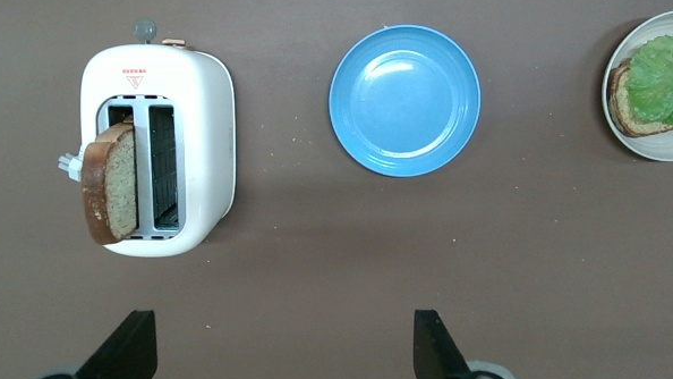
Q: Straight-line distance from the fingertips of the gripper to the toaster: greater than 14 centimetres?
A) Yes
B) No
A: A
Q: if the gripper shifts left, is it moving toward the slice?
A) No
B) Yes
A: B
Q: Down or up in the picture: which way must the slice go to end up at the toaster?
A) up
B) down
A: A
